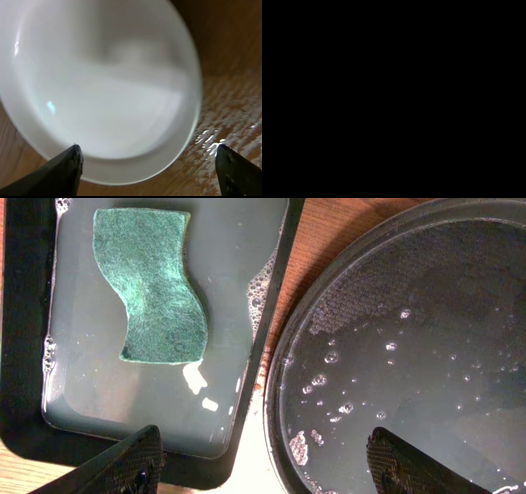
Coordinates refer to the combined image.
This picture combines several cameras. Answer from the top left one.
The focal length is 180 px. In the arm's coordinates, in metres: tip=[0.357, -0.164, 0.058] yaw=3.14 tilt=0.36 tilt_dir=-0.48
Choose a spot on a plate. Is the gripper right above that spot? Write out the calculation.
Plate: pixel (94, 85)
Where the gripper would land: (171, 116)
Error right in the picture ≈ -0.074 m
Error up in the picture ≈ 0.020 m
Picture right, in the arm's axes = (cos(yaw), sin(yaw)) = (cos(3.14), sin(3.14)) = (-1.000, 0.002)
Picture up, in the arm's axes = (-sin(yaw), cos(yaw)) = (-0.002, -1.000)
Move = error right · picture right + error up · picture up = -0.074 · (-1.000, 0.002) + 0.020 · (-0.002, -1.000) = (0.074, -0.020) m
Target = tip + move = (0.357, -0.164) + (0.074, -0.020) = (0.431, -0.184) m
Length of the move = √(0.074² + (-0.020)²) = 0.077 m
Lined up (within 0.02 m)? 0.077 ≥ 0.02, so no
